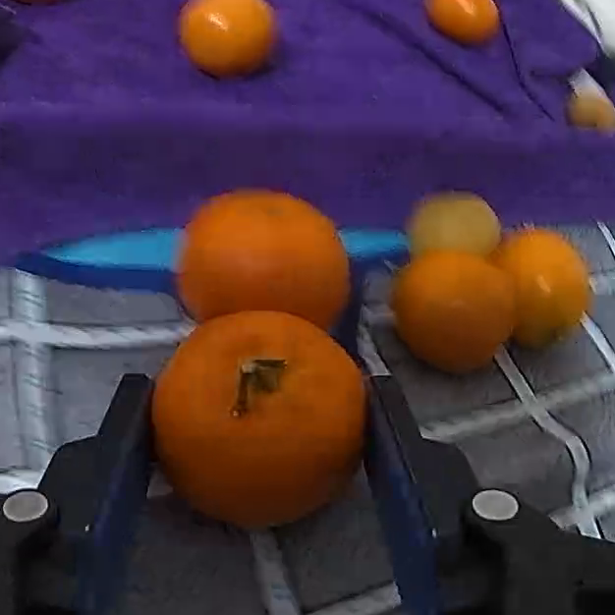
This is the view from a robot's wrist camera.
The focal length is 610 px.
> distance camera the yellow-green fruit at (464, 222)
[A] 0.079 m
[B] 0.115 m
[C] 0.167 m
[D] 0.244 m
[C]
